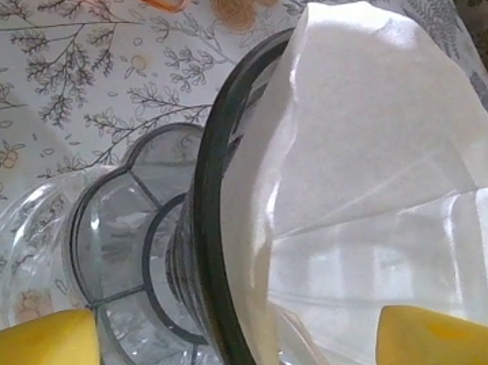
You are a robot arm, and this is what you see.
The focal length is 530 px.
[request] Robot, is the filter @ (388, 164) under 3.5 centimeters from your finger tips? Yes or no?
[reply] no
